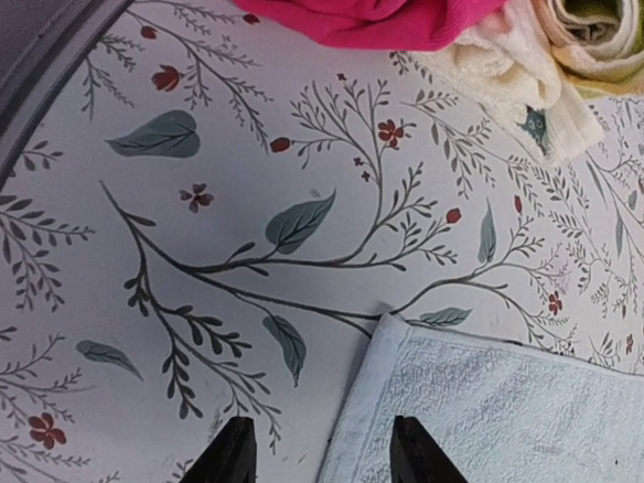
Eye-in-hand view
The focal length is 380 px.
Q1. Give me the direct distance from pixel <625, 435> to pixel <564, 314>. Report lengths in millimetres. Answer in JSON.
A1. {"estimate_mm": 170}

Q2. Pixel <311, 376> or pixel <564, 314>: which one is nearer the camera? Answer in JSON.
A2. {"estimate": "pixel <311, 376>"}

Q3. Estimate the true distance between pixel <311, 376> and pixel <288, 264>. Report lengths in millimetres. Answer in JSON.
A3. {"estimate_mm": 43}

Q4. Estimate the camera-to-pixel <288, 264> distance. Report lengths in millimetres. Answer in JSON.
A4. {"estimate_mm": 136}

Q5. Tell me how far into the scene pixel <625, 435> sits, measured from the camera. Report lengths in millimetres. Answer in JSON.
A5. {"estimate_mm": 219}

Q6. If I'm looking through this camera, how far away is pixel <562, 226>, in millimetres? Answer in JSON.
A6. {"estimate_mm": 200}

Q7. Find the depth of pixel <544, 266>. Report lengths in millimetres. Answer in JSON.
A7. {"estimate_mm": 188}

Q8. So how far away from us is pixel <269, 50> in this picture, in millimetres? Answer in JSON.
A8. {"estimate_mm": 144}

